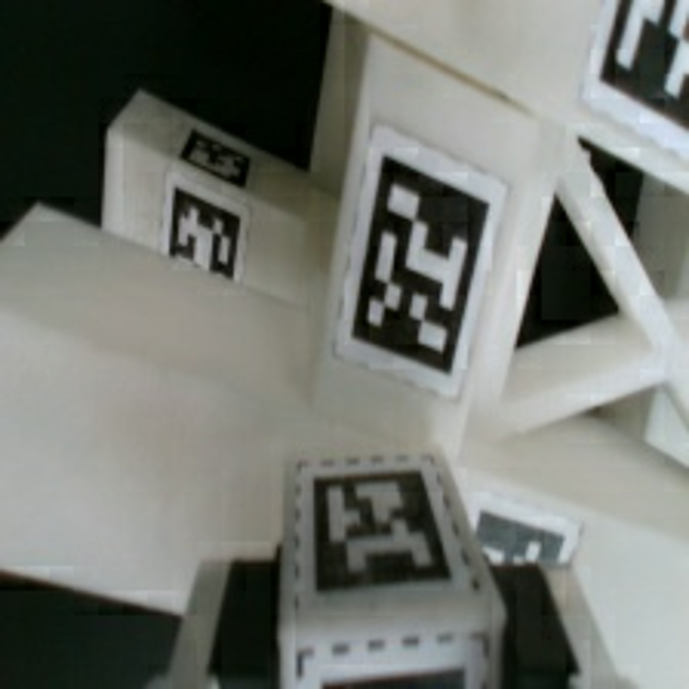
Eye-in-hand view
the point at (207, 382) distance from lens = 3.6 inches
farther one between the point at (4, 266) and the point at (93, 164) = The point at (93, 164)
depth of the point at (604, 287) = 7.6 inches
